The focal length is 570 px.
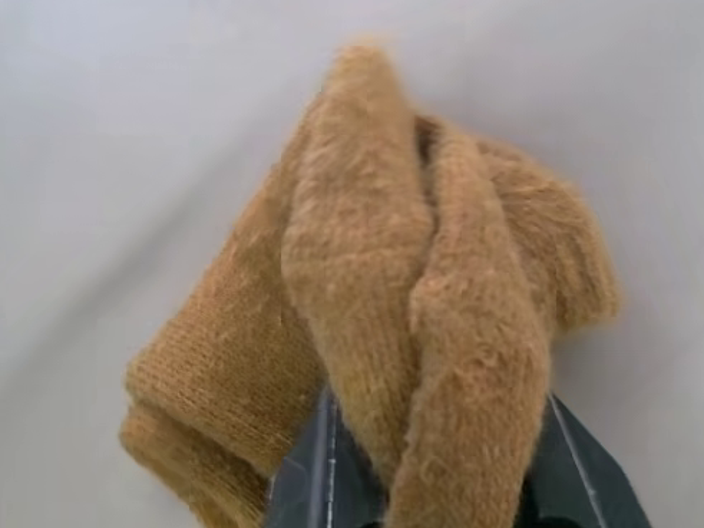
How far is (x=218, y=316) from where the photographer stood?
0.300ft

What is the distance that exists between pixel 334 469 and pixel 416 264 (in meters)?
0.026

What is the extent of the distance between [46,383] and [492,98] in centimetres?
11.1

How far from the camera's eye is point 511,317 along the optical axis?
0.208 feet

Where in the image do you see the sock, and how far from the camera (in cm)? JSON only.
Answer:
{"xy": [445, 382], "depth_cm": 5.9}

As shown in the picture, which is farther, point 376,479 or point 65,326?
point 65,326

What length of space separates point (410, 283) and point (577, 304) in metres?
0.031

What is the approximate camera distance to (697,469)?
8.9cm

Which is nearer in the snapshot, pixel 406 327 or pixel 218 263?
pixel 406 327

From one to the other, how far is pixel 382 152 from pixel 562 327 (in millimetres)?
38

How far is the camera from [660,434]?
0.092 metres

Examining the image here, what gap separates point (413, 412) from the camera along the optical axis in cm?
6.1

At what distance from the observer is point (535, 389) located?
6.1 centimetres

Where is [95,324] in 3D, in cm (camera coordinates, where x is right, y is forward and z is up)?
(-5.5, 12.1, -1.3)

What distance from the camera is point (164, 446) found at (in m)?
0.089

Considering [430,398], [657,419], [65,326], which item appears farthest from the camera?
[65,326]

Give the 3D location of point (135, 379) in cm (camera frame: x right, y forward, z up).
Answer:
(-3.5, 9.1, -1.9)

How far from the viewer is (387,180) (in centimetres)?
7.8
